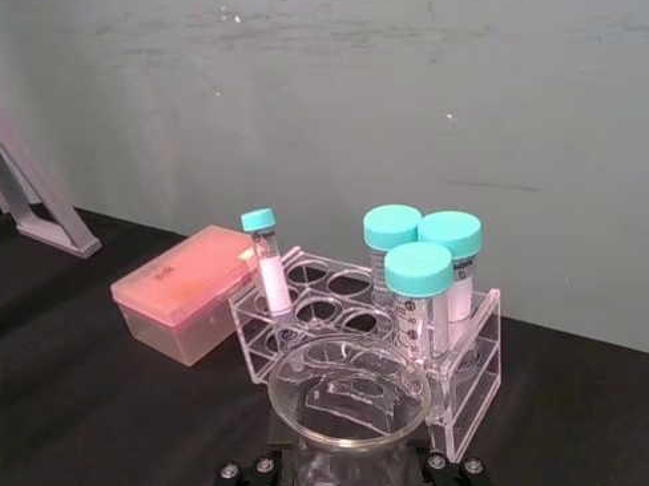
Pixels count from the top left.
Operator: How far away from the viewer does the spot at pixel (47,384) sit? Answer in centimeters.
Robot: Roughly 42.0 centimeters
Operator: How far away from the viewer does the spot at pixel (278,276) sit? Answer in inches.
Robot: Roughly 13.7 inches
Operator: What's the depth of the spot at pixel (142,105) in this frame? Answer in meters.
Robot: Roughly 1.013 meters
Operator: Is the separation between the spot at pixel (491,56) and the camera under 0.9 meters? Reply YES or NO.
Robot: YES
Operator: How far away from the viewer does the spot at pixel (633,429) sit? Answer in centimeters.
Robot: Roughly 30.4 centimeters
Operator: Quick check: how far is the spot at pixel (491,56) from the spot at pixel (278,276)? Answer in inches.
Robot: Roughly 15.8 inches
